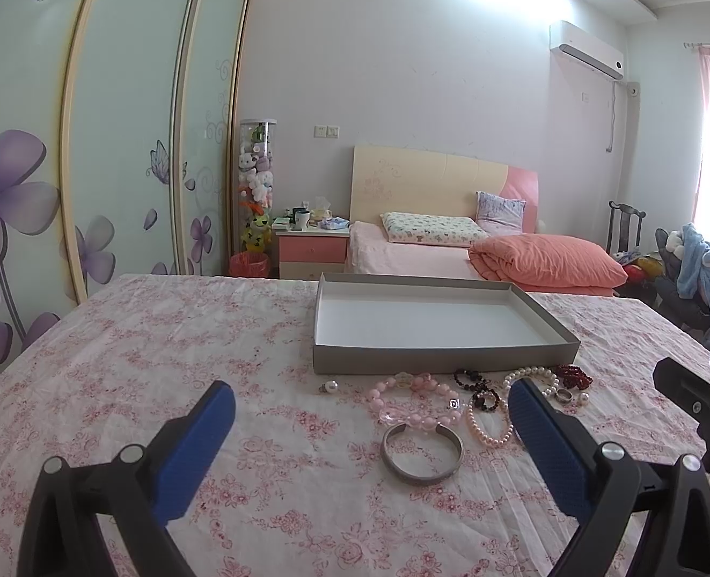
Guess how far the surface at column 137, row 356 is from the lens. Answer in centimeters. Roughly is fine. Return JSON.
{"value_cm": 32}
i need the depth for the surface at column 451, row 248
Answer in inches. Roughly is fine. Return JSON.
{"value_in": 78}
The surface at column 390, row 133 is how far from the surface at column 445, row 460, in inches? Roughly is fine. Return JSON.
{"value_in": 92}
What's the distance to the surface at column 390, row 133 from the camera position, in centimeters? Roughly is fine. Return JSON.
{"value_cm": 220}
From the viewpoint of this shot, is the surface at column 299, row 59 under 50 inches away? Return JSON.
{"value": false}
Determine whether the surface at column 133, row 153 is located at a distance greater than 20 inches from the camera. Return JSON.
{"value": true}
